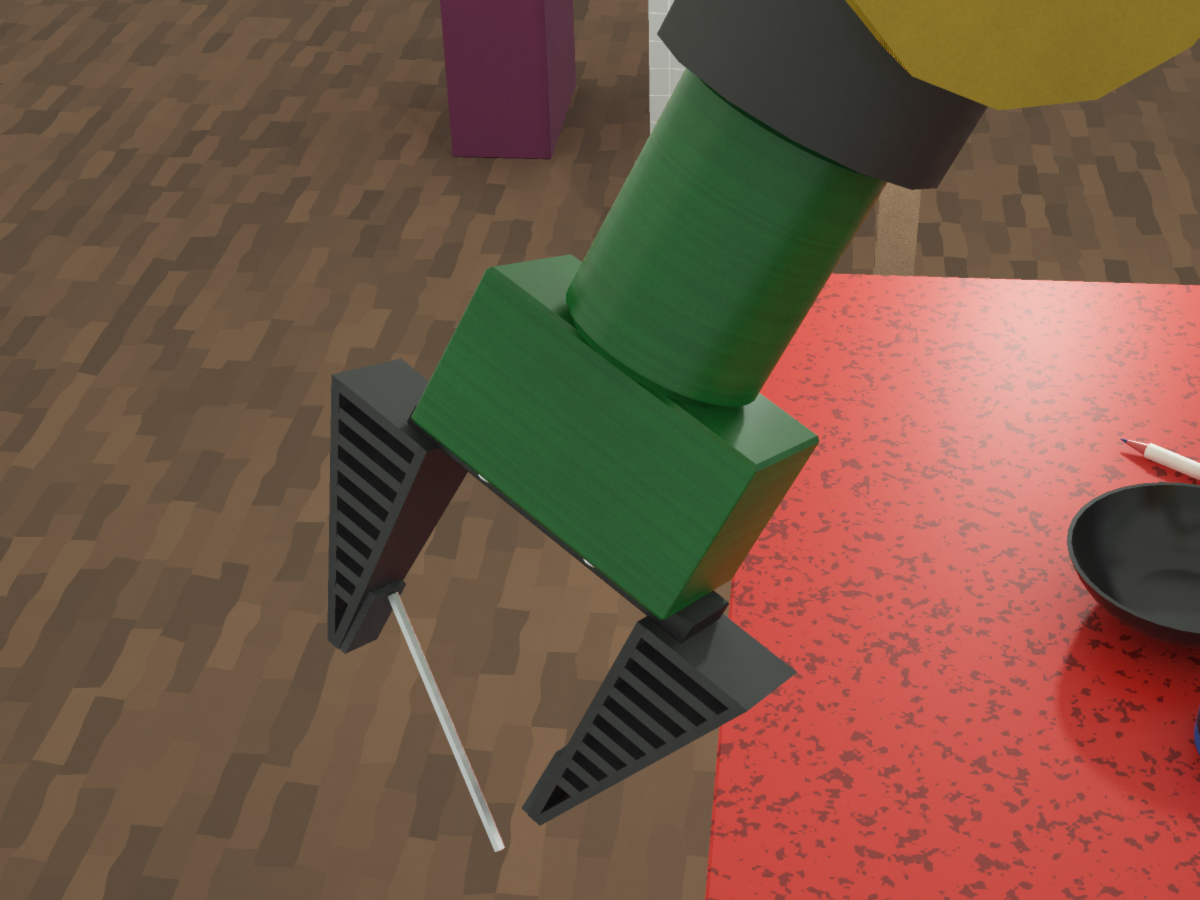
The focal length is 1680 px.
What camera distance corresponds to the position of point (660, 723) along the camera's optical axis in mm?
402

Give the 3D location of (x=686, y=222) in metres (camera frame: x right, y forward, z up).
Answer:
(0.019, 0.361, 0.049)

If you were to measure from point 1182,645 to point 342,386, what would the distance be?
70.8 centimetres

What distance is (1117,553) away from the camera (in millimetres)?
1075

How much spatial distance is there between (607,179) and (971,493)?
240.3 centimetres

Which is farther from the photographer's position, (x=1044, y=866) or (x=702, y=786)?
(x=702, y=786)

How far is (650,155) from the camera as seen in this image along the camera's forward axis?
37.0cm

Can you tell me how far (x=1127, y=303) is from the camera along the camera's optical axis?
4.457 ft

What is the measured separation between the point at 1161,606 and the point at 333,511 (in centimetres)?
73.8

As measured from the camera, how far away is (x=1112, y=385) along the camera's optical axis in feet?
4.13

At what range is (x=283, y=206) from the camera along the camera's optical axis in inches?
134.10

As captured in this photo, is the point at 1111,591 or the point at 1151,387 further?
the point at 1151,387

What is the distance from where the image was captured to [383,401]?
428 millimetres

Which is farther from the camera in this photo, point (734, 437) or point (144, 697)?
point (144, 697)

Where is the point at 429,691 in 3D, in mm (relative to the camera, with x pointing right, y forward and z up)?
(-45, 448, -64)

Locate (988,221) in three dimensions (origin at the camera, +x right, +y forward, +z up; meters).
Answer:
(0.756, 3.268, 0.445)

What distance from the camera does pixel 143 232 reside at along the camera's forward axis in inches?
130.99

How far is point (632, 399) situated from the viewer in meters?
0.38

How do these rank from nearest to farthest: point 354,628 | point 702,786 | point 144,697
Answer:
point 354,628, point 702,786, point 144,697

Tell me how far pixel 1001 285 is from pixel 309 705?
117.2 centimetres

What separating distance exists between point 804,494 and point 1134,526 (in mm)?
217

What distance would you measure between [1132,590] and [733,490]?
0.75m

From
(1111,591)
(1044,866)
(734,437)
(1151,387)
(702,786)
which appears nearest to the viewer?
(734,437)
